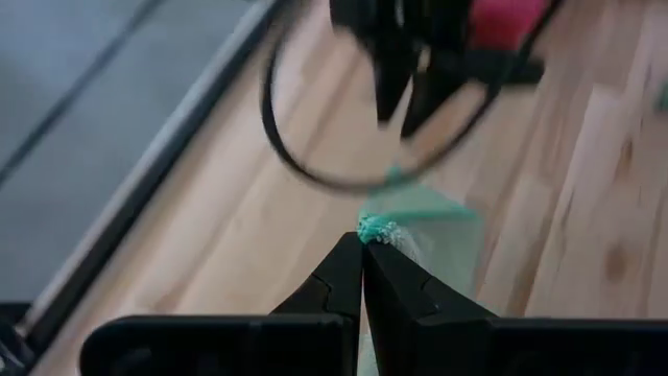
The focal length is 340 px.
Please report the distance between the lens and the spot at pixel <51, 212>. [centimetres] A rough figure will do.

137 cm

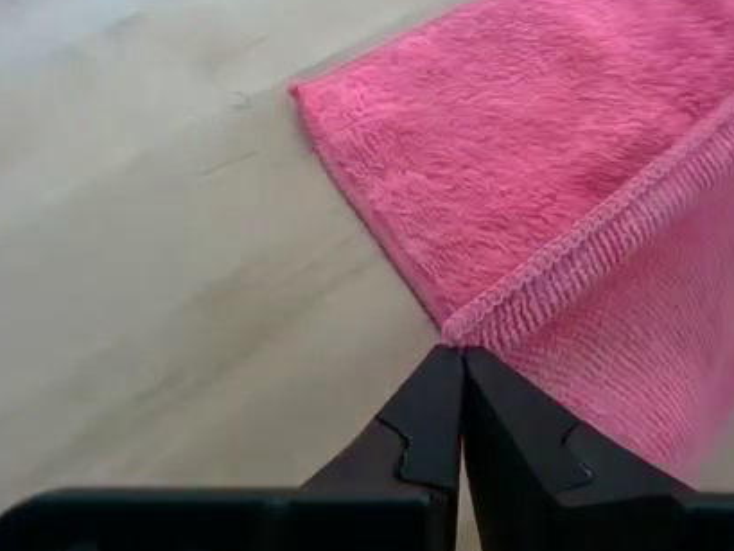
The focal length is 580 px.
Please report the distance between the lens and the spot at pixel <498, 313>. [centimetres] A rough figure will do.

13 cm

